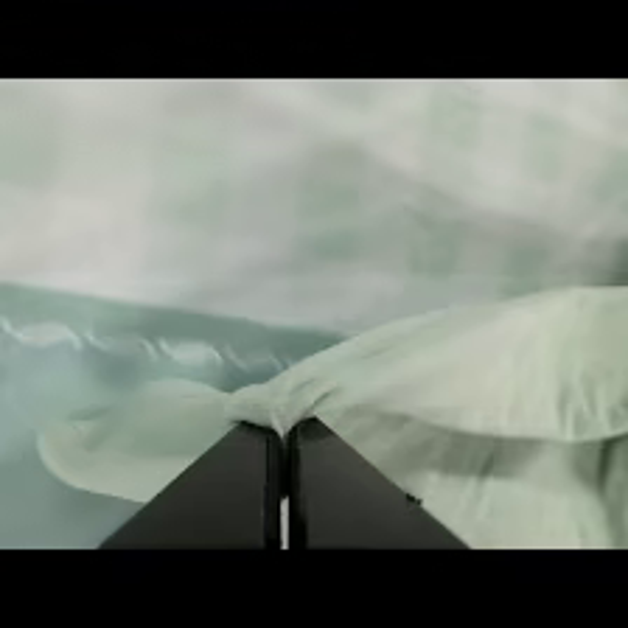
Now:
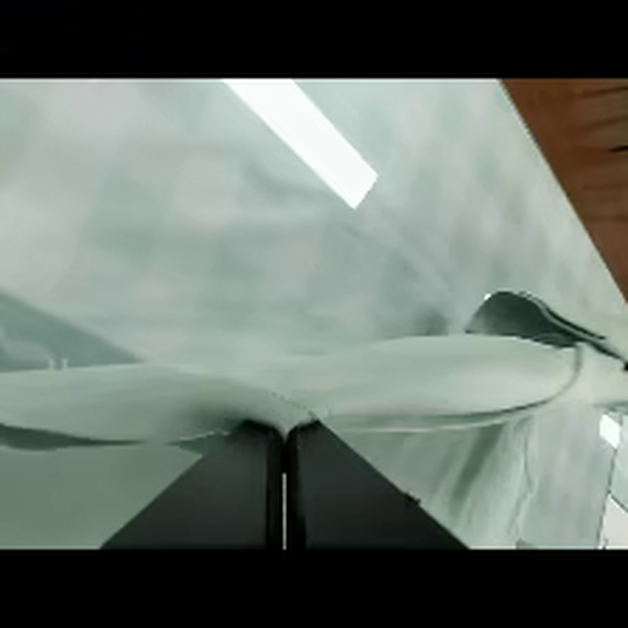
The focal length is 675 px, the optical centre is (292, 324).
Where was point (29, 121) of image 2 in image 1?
[68, 131]
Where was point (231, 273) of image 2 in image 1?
[329, 220]
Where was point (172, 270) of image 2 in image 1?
[259, 238]
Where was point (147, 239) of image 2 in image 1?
[224, 214]
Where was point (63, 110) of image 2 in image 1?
[100, 106]
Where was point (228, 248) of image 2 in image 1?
[320, 194]
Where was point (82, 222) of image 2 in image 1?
[149, 218]
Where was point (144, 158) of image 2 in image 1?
[201, 126]
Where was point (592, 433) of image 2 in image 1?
out of view
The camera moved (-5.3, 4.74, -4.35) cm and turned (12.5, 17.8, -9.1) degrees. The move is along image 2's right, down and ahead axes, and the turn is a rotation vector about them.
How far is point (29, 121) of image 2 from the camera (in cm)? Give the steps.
In image 1: (68, 131)
Lens distortion: small
With the camera's turn undone = (68, 131) rotated by (-12.5, -17.8, 9.1) degrees = (-154, 212)
Shift in x = -154 - 29 = -183 px
Pixels from centre = -154 - 292 = -446 px
Depth = (focal length × move right - pixels from centre × move ahead) / shift = (675 × (-5.3) - (-446) × (-4.35)) / (-183) = (-3577.5 - 1940.1) / (-183) = -5517.6 / (-183) = 30.2 cm
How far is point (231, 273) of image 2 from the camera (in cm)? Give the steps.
In image 1: (329, 220)
Lens distortion: small
With the camera's turn undone = (329, 220) rotated by (-12.5, -17.8, 9.1) degrees = (121, 358)
Shift in x = 121 - 231 = -110 px
Pixels from centre = 121 - 292 = -171 px
Depth = (focal length × move right - pixels from centre × move ahead) / shift = (675 × (-5.3) - (-171) × (-4.35)) / (-110) = (-3577.5 - 743.85) / (-110) = -4321.35 / (-110) = 39.3 cm
